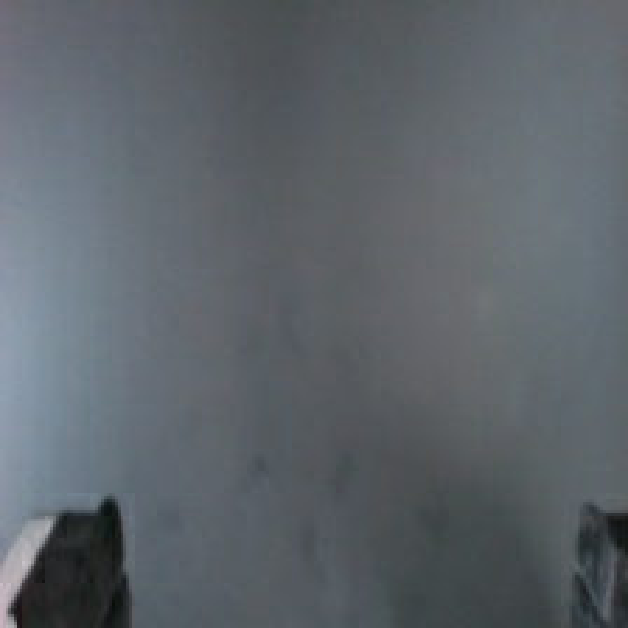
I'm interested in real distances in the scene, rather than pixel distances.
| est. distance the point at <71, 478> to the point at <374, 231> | 13.8 cm. |
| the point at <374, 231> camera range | 17.1 cm. |
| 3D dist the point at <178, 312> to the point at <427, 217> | 10.0 cm. |
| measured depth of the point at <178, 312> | 17.4 cm. |
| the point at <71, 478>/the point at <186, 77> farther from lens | The point at <71, 478>. |
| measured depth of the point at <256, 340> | 17.8 cm. |
